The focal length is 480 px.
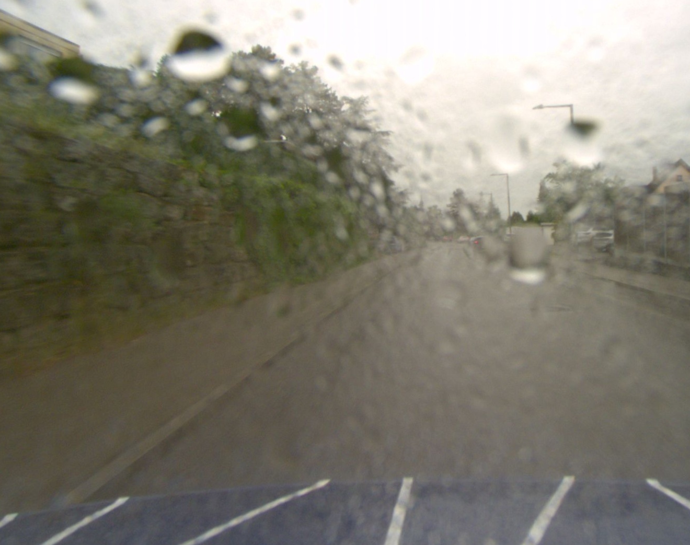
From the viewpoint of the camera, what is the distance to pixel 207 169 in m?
14.0

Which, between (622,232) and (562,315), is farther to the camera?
(622,232)

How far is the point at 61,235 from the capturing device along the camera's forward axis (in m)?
7.02

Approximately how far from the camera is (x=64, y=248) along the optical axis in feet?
22.4

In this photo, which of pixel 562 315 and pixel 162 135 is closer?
pixel 562 315

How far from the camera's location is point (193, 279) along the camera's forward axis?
997 cm

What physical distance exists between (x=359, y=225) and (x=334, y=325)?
20.9m

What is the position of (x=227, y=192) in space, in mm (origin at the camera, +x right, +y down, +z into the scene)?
(-2980, -2157, 12966)

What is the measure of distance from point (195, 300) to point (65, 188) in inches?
118

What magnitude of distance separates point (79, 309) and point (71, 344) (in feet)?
1.75

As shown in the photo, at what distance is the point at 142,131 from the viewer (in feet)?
42.3

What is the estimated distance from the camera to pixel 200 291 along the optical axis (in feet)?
33.1

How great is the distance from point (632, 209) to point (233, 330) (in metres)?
19.5

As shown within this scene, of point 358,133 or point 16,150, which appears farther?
point 358,133

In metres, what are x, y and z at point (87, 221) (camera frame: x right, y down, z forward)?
(-3.45, -0.73, 7.07)

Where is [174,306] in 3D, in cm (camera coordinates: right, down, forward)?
(-295, 58, 910)

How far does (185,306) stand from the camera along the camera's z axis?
919 cm

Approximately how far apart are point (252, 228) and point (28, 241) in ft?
23.5

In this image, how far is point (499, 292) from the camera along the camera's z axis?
1265cm

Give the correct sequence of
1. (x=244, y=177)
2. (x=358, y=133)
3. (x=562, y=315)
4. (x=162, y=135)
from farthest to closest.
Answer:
(x=358, y=133) → (x=244, y=177) → (x=162, y=135) → (x=562, y=315)

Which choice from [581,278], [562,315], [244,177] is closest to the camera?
[562,315]

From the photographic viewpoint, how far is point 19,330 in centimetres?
598

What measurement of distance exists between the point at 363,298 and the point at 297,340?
5584 millimetres
